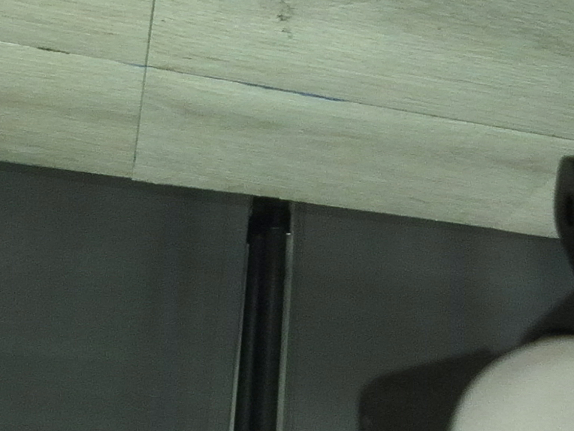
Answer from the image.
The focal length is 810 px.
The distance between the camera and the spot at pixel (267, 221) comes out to 30.0 inches.
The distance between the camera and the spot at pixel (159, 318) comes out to 27.9 inches.
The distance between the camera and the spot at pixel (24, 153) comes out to 24.1 inches.
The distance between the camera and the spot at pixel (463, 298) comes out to 29.4 inches.
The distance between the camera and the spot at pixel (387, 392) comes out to 4.1 inches.
